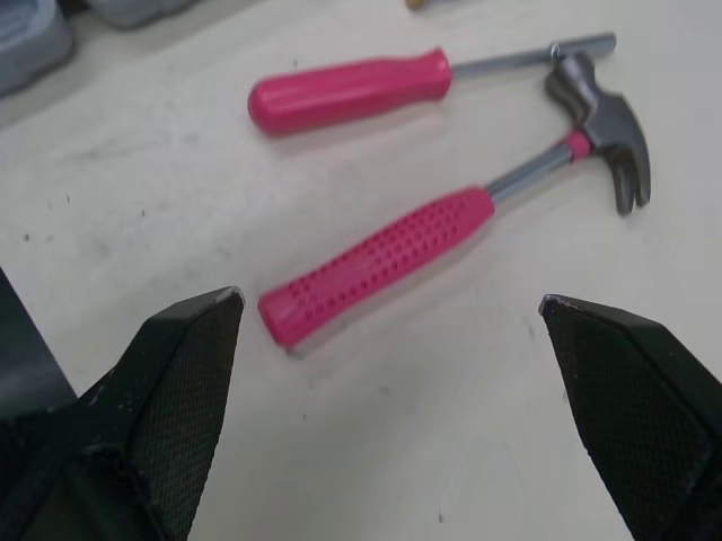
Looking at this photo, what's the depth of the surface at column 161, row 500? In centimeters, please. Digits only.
6.2

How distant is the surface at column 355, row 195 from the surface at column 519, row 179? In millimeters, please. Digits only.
71

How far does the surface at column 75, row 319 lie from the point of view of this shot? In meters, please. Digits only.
0.168

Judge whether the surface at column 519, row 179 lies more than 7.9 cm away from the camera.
yep

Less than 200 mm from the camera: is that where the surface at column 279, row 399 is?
yep

